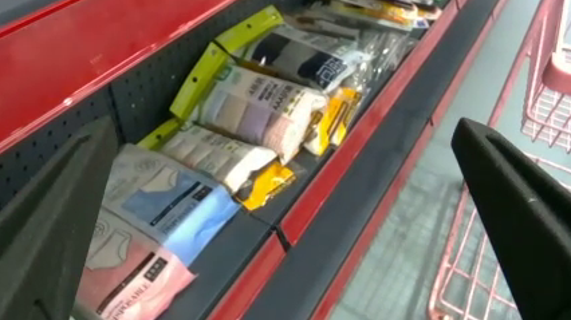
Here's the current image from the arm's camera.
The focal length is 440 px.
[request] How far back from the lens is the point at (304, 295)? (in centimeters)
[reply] 96.6 centimeters
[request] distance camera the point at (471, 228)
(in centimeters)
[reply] 125.9 centimeters
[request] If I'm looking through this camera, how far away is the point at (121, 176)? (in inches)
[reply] 24.6 inches
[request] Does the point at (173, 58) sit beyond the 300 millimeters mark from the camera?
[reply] yes
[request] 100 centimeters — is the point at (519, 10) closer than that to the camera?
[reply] no
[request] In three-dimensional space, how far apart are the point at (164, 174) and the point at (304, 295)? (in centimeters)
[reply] 48.7 centimeters
